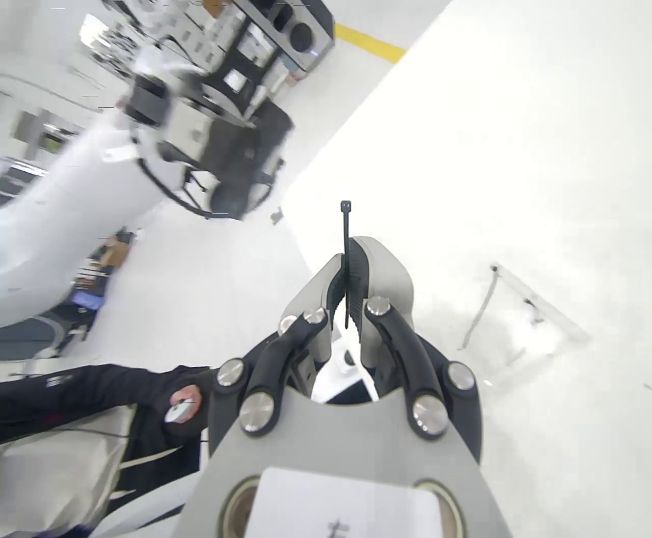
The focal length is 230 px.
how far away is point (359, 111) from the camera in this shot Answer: Its depth is about 47.1 cm.
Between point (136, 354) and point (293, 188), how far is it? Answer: Somewhere around 309.3 cm.
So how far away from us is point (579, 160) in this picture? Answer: The camera is 24.3 cm from point (579, 160).
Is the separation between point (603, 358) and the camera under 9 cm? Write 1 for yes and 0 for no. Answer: 0
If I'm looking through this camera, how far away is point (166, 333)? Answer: Looks like 215.9 cm.
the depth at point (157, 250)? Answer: Its depth is about 301.7 cm.
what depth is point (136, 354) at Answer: About 241.9 cm from the camera.
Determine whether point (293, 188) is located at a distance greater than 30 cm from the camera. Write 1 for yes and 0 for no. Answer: 1
